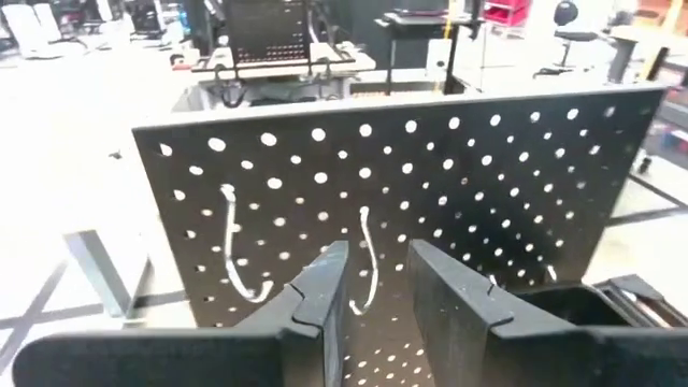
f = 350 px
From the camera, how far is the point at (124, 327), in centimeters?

About 139.0 centimeters.

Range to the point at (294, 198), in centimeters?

About 19.3 centimeters.

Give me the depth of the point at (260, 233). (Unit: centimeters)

About 20.0 centimeters.

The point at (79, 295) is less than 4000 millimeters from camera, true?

Yes.

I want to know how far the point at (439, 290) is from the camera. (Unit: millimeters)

About 78 millimeters.

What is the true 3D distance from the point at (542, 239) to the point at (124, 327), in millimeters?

About 1619 millimeters.

